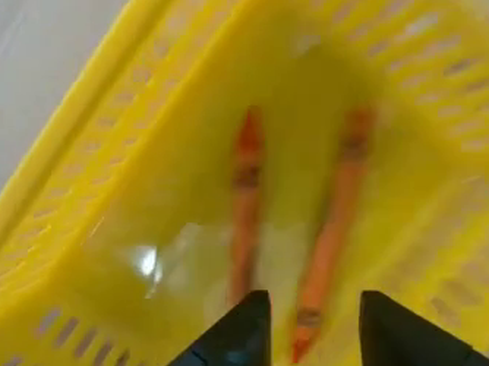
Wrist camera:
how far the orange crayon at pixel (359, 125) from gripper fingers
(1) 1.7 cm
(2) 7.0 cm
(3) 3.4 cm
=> 2
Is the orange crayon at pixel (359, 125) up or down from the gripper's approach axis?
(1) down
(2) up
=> 2
